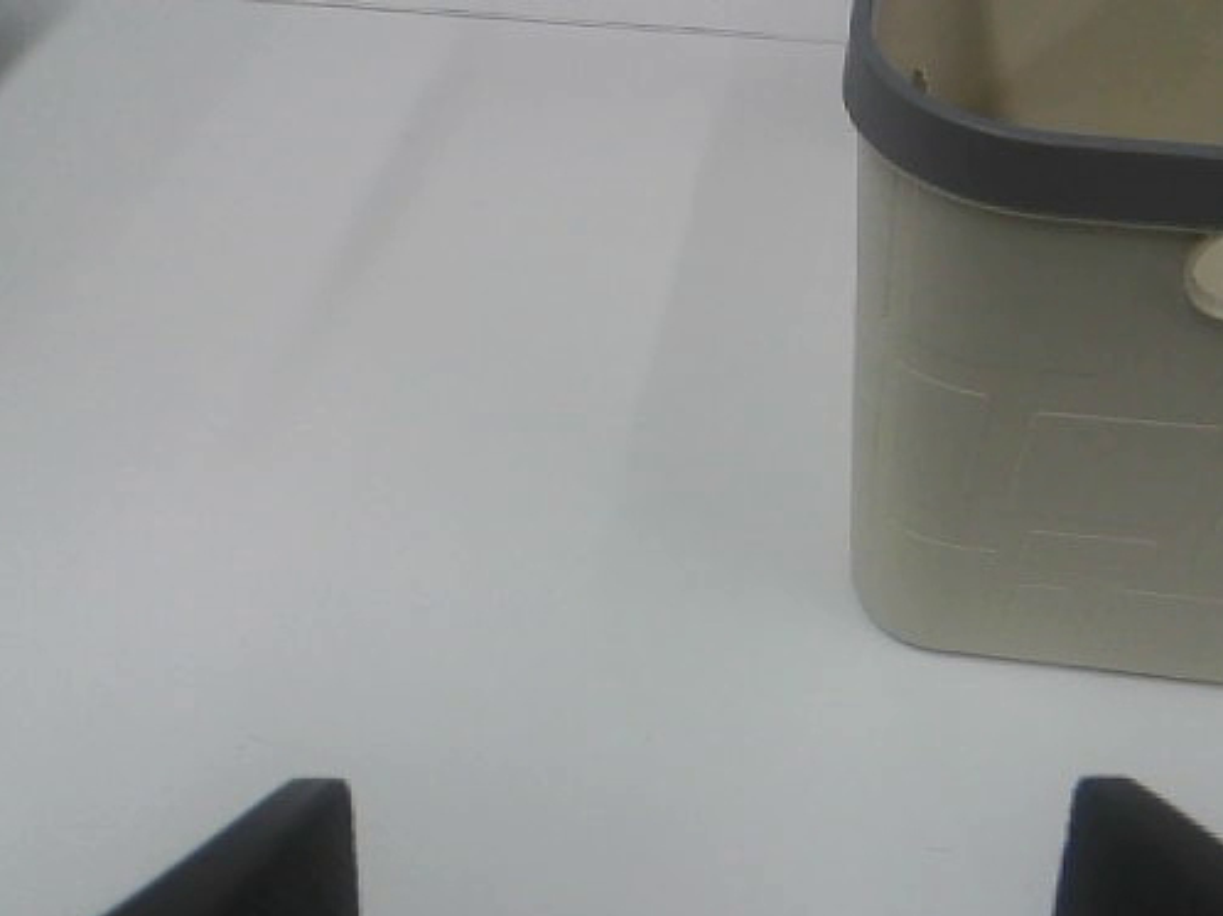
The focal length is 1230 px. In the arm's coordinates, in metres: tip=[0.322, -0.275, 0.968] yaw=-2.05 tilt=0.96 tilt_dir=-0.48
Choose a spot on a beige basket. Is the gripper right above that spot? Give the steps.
Beige basket: at (1125, 489)
Spot straight below the gripper: below the picture
Offset right in the picture ≈ 0.122 m
Offset up in the picture ≈ 0.162 m
Picture right, in the arm's axes = (cos(yaw), sin(yaw)) = (cos(-2.05), sin(-2.05)) = (-0.461, -0.887)
Picture up, in the arm's axes = (-sin(yaw), cos(yaw)) = (0.887, -0.461)
Move = offset right * picture right + offset up * picture up = 0.122 * (-0.461, -0.887) + 0.162 * (0.887, -0.461) = (0.087, -0.183) m
Goal = tip + move = (0.322, -0.275) + (0.087, -0.183) = (0.409, -0.458) m
Length of the move = sqrt(0.087^2 + (-0.183)^2) = 0.203 m
Lined up (within 0.02 m)? 0.203 >= 0.02, so no
